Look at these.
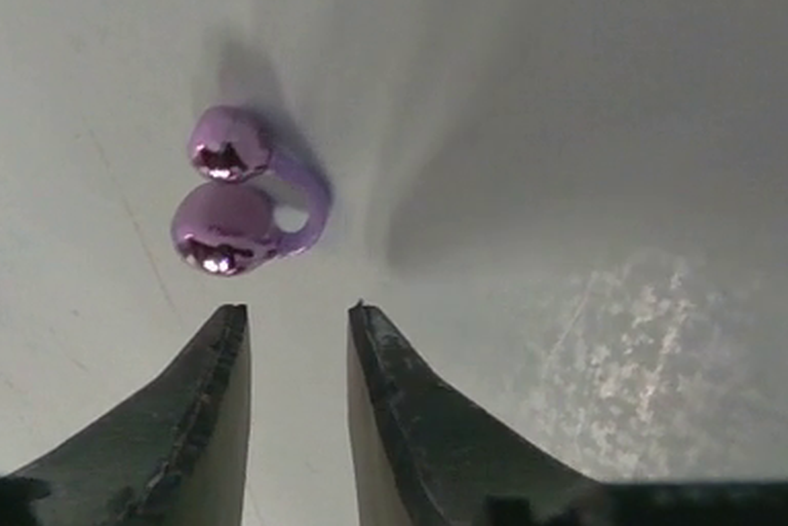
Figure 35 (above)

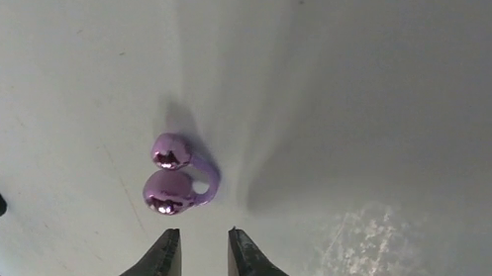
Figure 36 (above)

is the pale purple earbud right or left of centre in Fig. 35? Left
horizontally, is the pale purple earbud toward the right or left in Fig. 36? Left
